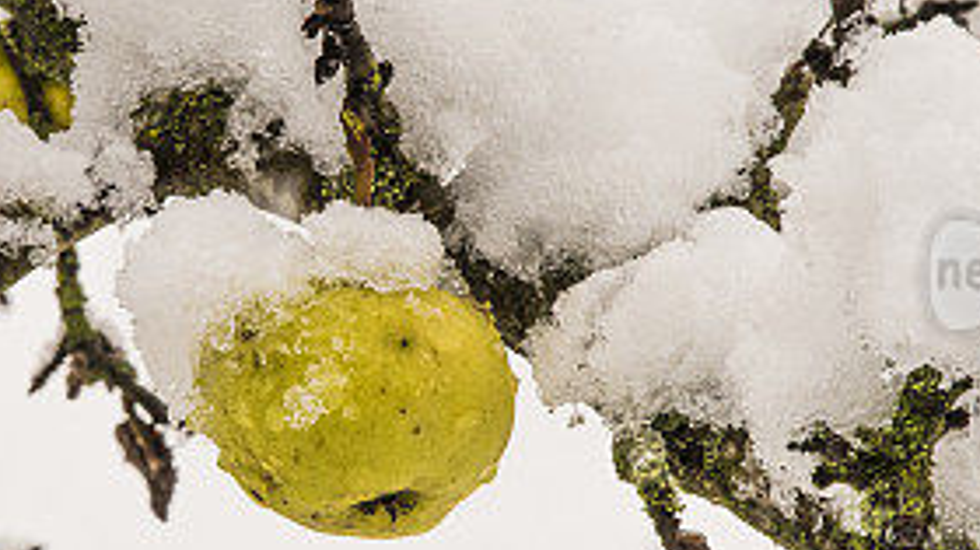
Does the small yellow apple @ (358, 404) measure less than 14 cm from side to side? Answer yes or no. Yes.
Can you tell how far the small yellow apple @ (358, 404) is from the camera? Depth: 440 mm.
